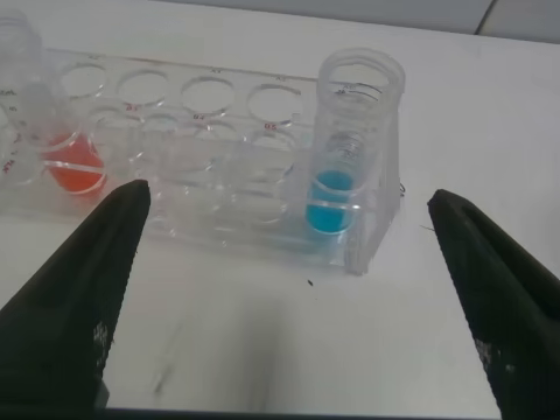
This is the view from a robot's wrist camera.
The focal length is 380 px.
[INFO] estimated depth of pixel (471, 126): 11.9 inches
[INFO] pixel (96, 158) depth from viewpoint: 8.1 inches
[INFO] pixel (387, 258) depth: 9.3 inches
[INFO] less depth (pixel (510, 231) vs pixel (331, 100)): pixel (331, 100)
